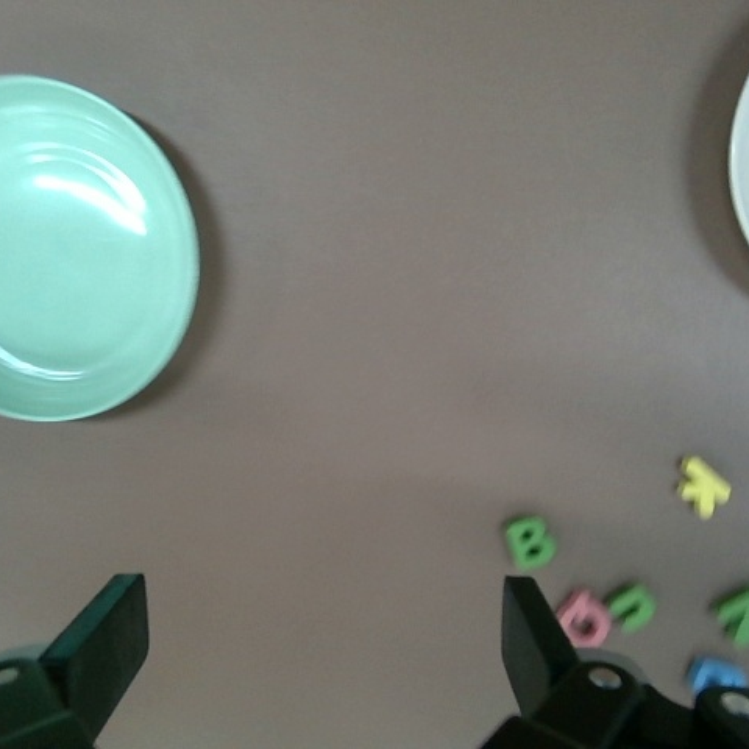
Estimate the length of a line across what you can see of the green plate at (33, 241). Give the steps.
True size ≈ 19.8 cm
Edge pixels: (31, 77), (31, 418)
Size in the image = 418 − 77 = 341 px
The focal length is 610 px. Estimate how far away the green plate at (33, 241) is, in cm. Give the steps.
Depth = focal length × true size ÷ size in the image = 610 × 19.8 ÷ 341 = 35.4 cm
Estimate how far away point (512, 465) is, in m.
0.382
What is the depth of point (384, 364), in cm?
37.6
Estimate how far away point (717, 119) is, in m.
0.341
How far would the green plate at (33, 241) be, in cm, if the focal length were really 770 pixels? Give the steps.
Depth = focal length × true size ÷ size in the image = 770 × 19.8 ÷ 341 = 44.7 cm
